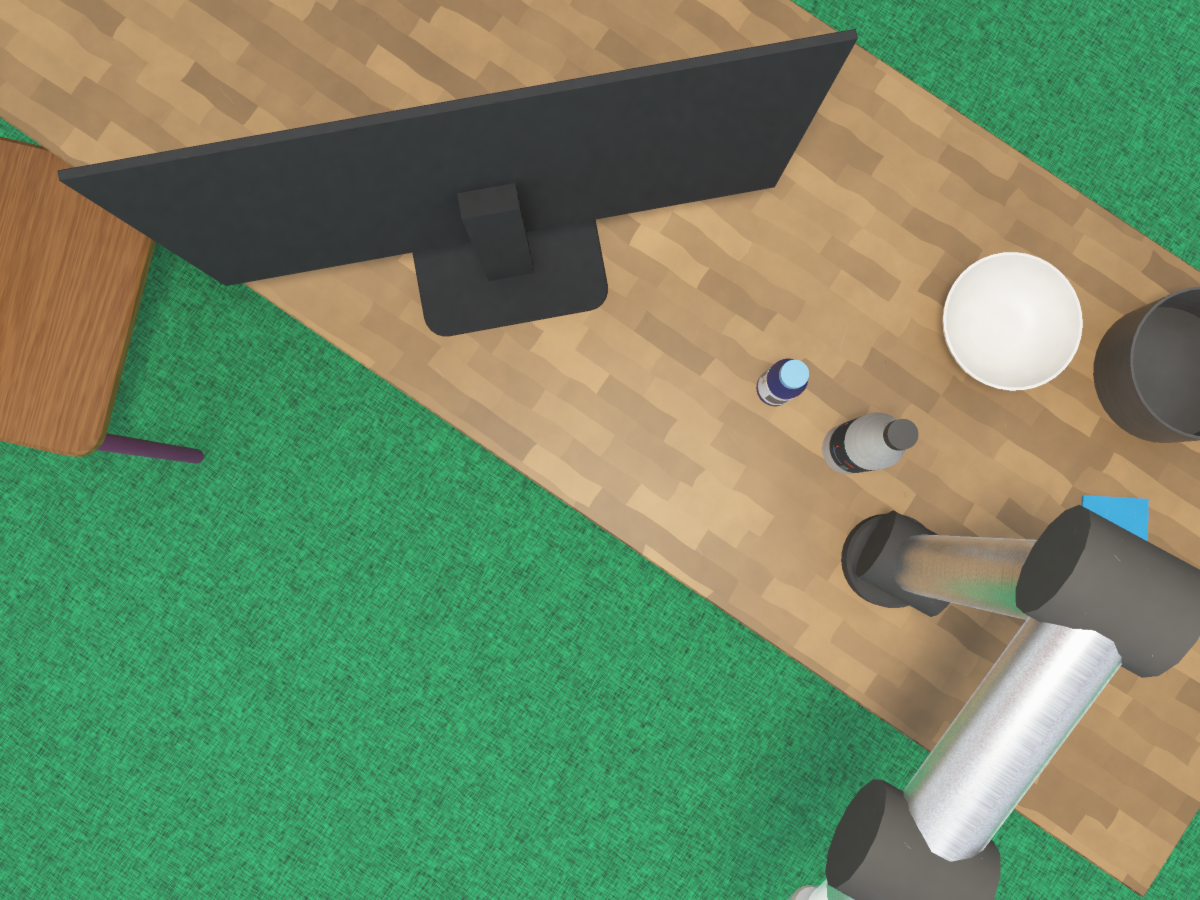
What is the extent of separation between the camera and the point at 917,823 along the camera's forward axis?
74.6 centimetres

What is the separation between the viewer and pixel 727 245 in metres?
1.309

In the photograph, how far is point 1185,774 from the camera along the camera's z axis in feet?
4.186

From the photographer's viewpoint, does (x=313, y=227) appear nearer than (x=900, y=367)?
Yes

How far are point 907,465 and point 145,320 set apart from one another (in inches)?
58.15

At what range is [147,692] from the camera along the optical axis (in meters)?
2.039

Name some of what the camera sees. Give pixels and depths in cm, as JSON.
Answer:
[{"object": "bottle", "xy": [868, 443], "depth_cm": 112.6}, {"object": "monitor", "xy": [482, 173], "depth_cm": 98.8}]

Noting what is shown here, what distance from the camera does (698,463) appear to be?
4.243ft

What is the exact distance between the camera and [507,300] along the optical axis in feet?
4.242

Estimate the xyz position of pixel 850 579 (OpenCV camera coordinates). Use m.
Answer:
(0.286, 0.148, 1.257)

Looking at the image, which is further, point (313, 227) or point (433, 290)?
point (433, 290)

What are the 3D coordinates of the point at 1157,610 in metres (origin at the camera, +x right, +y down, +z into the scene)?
(0.351, 0.101, 0.693)

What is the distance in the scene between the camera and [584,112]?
886 millimetres

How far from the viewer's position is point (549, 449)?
4.241 ft

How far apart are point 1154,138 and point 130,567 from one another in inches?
83.16

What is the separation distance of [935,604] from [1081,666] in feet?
1.464

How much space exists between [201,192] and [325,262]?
10.99 inches
